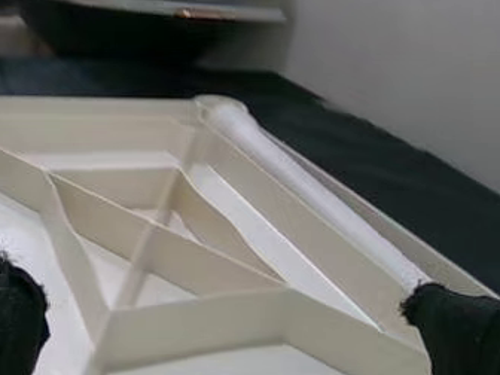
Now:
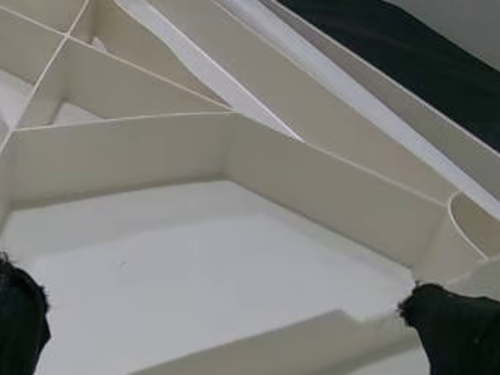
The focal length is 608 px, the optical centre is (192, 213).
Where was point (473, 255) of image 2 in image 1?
out of view
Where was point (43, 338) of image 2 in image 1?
on the gripper
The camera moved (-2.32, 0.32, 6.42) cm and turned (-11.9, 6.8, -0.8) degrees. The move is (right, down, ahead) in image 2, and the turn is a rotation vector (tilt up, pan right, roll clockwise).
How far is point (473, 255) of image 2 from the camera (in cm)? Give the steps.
In image 1: out of view, so can't triangulate
Depth ~ 21.2 cm
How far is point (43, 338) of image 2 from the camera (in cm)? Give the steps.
In image 1: it moves with the camera, so can't triangulate
Depth ~ 10.7 cm
